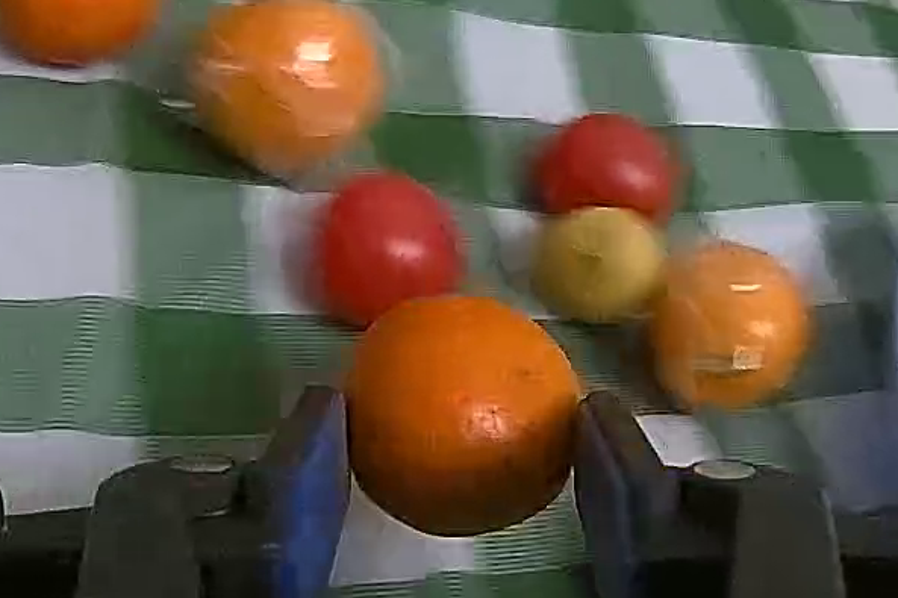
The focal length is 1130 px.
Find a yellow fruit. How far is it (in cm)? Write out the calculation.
Position in the image: (603, 258)
Edge pixels: (535, 265), (664, 265)
Size in pixels = 664 − 535 = 129 px
Actual size ≈ 2.8 cm
Distance from the camera = focal length × actual size / size in pixels = 1130 × 2.8 / 129 = 24.5 cm
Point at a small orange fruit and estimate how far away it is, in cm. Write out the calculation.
Position in the image: (461, 394)
Edge pixels: (462, 295), (462, 535)
Size in pixels = 535 − 295 = 240 px
Actual size ≈ 3.5 cm
Distance from the camera = focal length × actual size / size in pixels = 1130 × 3.5 / 240 = 16.5 cm
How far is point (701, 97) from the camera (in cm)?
31.8
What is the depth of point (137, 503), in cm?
9.3
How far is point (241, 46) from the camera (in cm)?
22.6
